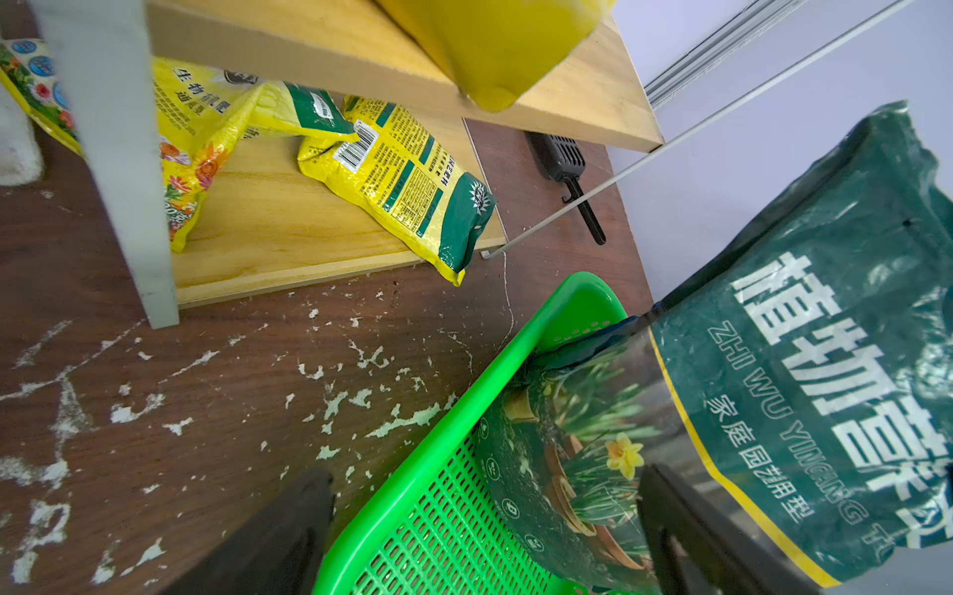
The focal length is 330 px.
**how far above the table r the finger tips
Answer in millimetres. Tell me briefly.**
To bring its tips level with the table, the hand must descend 183 mm.

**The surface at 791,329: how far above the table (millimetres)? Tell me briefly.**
The surface at 791,329 is 243 mm above the table.

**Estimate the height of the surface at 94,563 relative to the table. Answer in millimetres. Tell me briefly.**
The surface at 94,563 is 0 mm above the table.

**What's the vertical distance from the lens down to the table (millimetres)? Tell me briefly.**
The camera is 266 mm above the table.

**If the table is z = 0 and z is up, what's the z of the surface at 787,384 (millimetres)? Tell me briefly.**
The surface at 787,384 is 234 mm above the table.

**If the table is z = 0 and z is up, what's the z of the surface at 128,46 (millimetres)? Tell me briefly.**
Relative to the table, the height of the surface at 128,46 is 202 mm.

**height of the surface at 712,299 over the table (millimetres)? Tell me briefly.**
Measured up from the table, the surface at 712,299 is at 218 mm.

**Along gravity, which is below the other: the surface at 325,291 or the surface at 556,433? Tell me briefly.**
The one that's lower is the surface at 325,291.

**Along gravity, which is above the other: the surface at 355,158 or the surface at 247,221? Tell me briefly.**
The one that's higher is the surface at 355,158.

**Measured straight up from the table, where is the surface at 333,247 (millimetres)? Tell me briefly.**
Relative to the table, the height of the surface at 333,247 is 34 mm.

